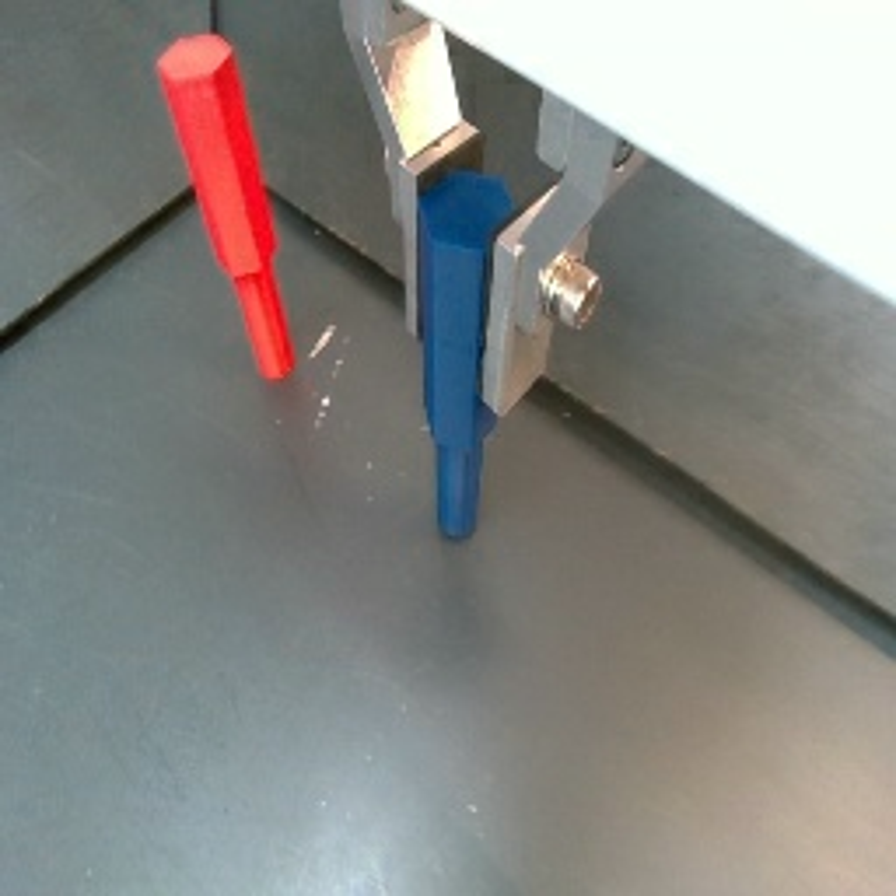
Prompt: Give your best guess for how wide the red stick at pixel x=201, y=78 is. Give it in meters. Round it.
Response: 0.02

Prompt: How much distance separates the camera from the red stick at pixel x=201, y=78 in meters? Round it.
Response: 0.16

